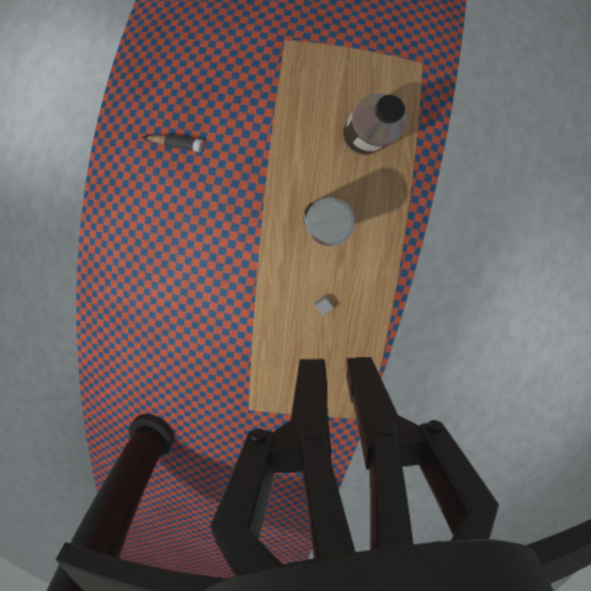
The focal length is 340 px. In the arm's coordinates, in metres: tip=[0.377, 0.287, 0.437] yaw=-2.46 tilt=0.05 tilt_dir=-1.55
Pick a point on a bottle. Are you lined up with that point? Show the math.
Bottle: pixel (374, 123)
Where the gripper would land: (307, 249)
Gap right in the picture ≈ 0.073 m
Gap up in the picture ≈ 0.156 m
Picture right, in the arm's axes = (cos(yaw), sin(yaw)) = (cos(-2.46), sin(-2.46)) = (-0.777, -0.630)
Picture up, in the arm's axes = (-sin(yaw), cos(yaw)) = (0.630, -0.777)
Move = gap right × picture right + gap up × picture up = 0.073 × (-0.777, -0.630) + 0.156 × (0.630, -0.777) = (0.042, -0.167) m
Target = tip + move = (0.377, 0.287) + (0.042, -0.167) = (0.419, 0.120) m
Distance to move = √(0.042² + (-0.167)²) = 0.172 m
Lined up (within 0.02 m)? 0.172 ≥ 0.02, so no
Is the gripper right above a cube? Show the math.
Cube: pixel (324, 305)
Where the gripper would land: (307, 249)
Gap right in the picture ≈ 0.023 m
Gap up in the picture ≈ -0.082 m
Picture right, in the arm's axes = (cos(yaw), sin(yaw)) = (cos(-2.46), sin(-2.46)) = (-0.777, -0.630)
Picture up, in the arm's axes = (-sin(yaw), cos(yaw)) = (0.630, -0.777)
Move = gap right × picture right + gap up × picture up = 0.023 × (-0.777, -0.630) + (-0.082) × (0.630, -0.777) = (-0.070, 0.049) m
Target = tip + move = (0.377, 0.287) + (-0.070, 0.049) = (0.307, 0.336) m
Distance to move = √((-0.070)² + 0.049²) = 0.085 m
Lined up (within 0.02 m)? 0.085 ≥ 0.02, so no
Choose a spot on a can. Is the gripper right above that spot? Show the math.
Can: pixel (329, 221)
Where the gripper would land: (307, 249)
Gap right in the picture ≈ 0.021 m
Gap up in the picture ≈ 0.048 m
Picture right, in the arm's axes = (cos(yaw), sin(yaw)) = (cos(-2.46), sin(-2.46)) = (-0.777, -0.630)
Picture up, in the arm's axes = (-sin(yaw), cos(yaw)) = (0.630, -0.777)
Move = gap right × picture right + gap up × picture up = 0.021 × (-0.777, -0.630) + 0.048 × (0.630, -0.777) = (0.014, -0.051) m
Target = tip + move = (0.377, 0.287) + (0.014, -0.051) = (0.391, 0.236) m
Distance to move = √(0.014² + (-0.051)²) = 0.053 m
Lined up (within 0.02 m)? 0.053 ≥ 0.02, so no
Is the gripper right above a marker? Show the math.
Marker: pixel (177, 142)
Where the gripper would land: (307, 249)
Gap right in the picture ≈ -0.182 m
Gap up in the picture ≈ 0.169 m
Picture right, in the arm's axes = (cos(yaw), sin(yaw)) = (cos(-2.46), sin(-2.46)) = (-0.777, -0.630)
Picture up, in the arm's axes = (-sin(yaw), cos(yaw)) = (0.630, -0.777)
Move = gap right × picture right + gap up × picture up = -0.182 × (-0.777, -0.630) + 0.169 × (0.630, -0.777) = (0.248, -0.017) m
Target = tip + move = (0.377, 0.287) + (0.248, -0.017) = (0.625, 0.270) m
Distance to move = √(0.248² + (-0.017)²) = 0.249 m
Lined up (within 0.02 m)? 0.249 ≥ 0.02, so no
